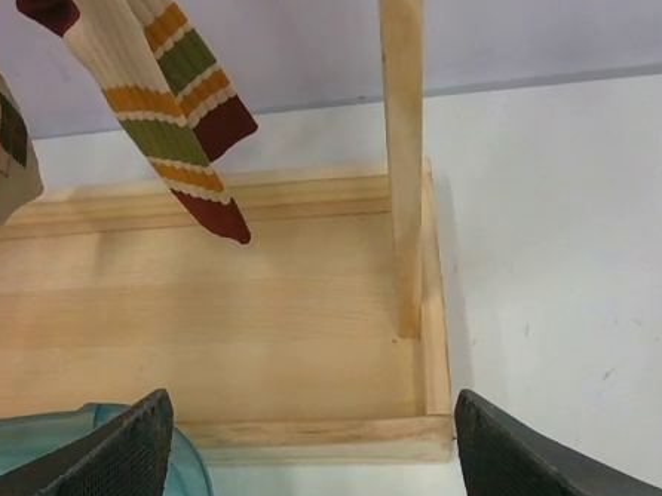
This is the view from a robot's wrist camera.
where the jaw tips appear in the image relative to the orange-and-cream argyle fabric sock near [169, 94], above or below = Below
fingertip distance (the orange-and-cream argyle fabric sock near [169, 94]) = 26 centimeters
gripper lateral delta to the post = Right by 4 centimeters
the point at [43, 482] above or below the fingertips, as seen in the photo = Below
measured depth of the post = 23 centimeters
